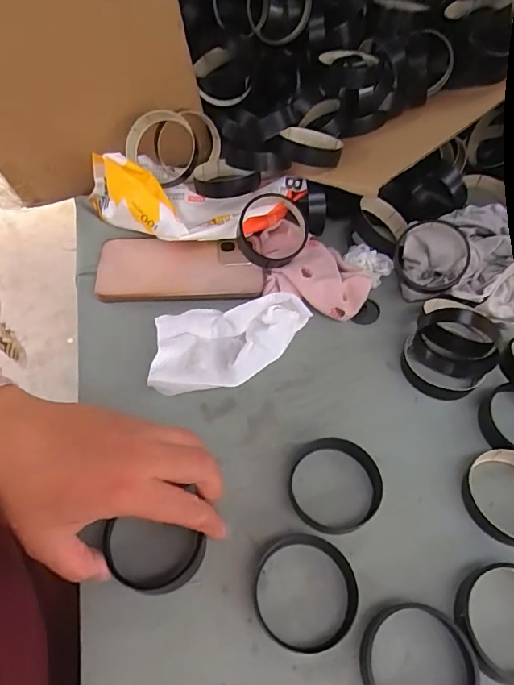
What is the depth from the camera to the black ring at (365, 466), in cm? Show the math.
Edge pixels: (335, 437), (335, 535)
Physical span across the line of sight ≈ 7.5 cm
Apparent span = 535 − 437 = 98 px
Focal length ≈ 460 px
Distance from the camera = focal length × physical span ÷ apparent span = 460 × 7.5 ÷ 98 = 35.2 cm
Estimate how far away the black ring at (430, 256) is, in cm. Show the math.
Edge pixels: (393, 258), (470, 257)
Physical span across the line of sight ≈ 7.5 cm
Apparent span = √((470 − 393)² + (258 − 257)²) = 77 px
Distance from the camera = focal length × physical span ÷ apparent span = 460 × 7.5 ÷ 77 = 44.8 cm
